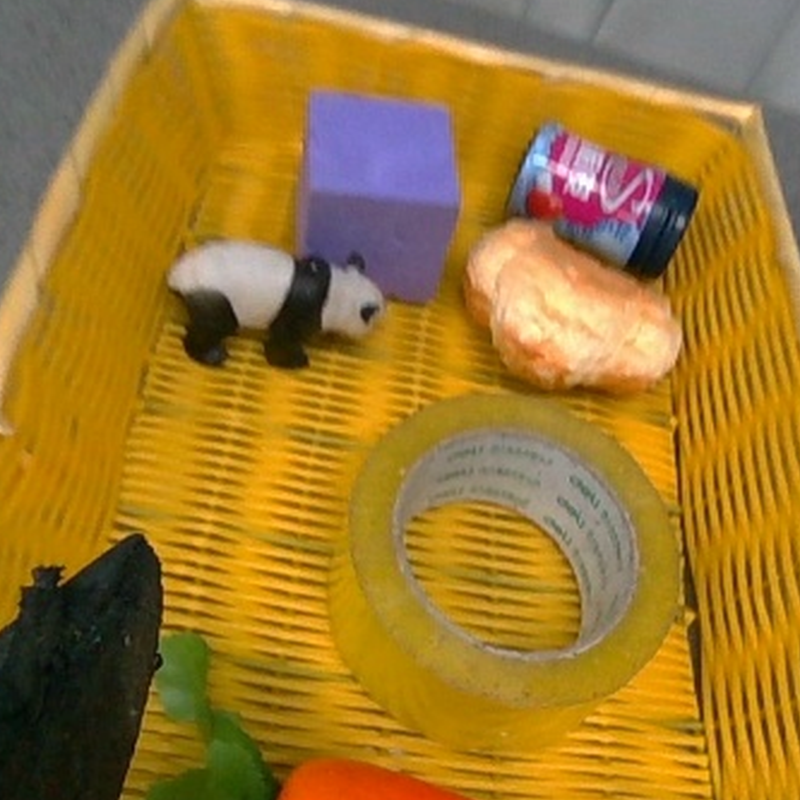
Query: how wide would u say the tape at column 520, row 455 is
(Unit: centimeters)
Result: 11.8 cm
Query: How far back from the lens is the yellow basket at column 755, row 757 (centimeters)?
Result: The yellow basket at column 755, row 757 sits about 31.9 cm away.
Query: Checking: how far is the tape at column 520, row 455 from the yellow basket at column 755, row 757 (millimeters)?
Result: Around 128 mm, point to point.
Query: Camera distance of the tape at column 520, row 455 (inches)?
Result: Roughly 13.4 in from the viewpoint.
